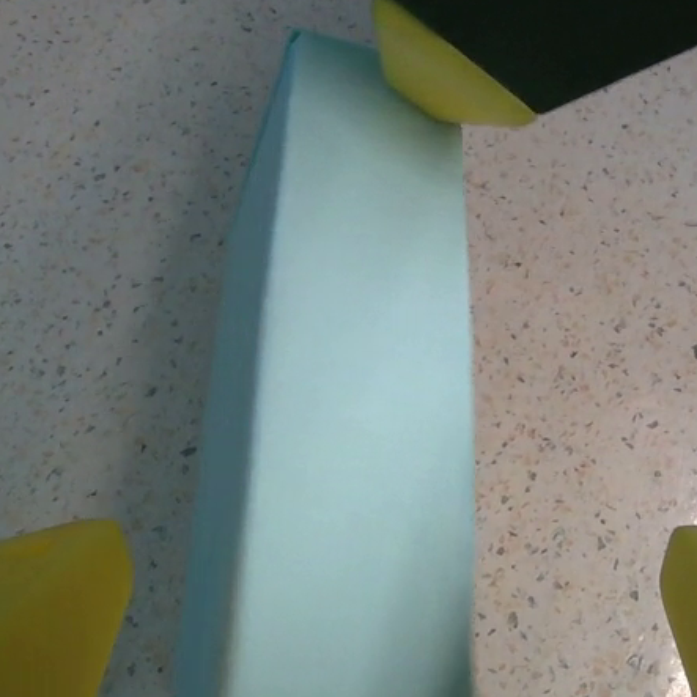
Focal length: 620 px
Q1. What's the left-right and up-down distance between where the gripper is pointing and the box seen at (357, 427)? Reply in plain English.
A1. It needs 0.7 centimeters left and 0.8 centimeters up.

Q2. How far does the TCP still need to travel forward to reach the level of the box seen at (357, 427)? Reply in plain English.
A2. Roughly 2.2 centimeters.

